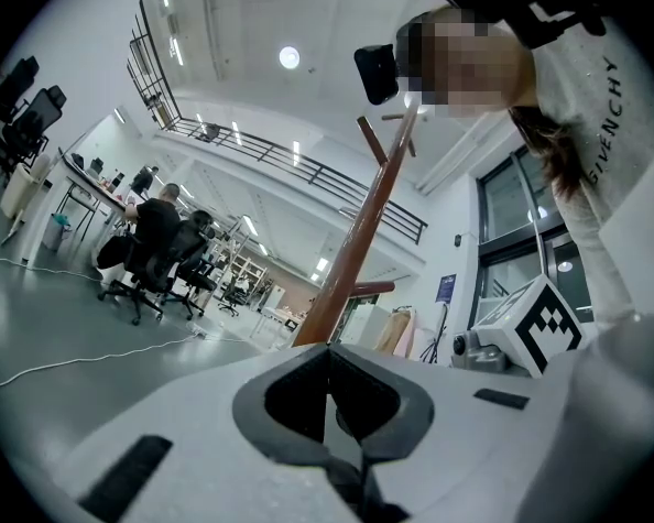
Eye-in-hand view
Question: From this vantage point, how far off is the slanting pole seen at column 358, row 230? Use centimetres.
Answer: ~18.5 cm

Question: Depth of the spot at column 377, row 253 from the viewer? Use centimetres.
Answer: ~321.3 cm

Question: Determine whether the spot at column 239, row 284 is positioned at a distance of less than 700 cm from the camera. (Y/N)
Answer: Y

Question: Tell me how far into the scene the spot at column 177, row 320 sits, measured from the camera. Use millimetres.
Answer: ~1524 mm

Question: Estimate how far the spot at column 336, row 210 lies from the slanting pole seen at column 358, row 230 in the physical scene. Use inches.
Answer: ~117.2 in

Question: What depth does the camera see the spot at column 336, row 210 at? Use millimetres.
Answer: ~3016 mm

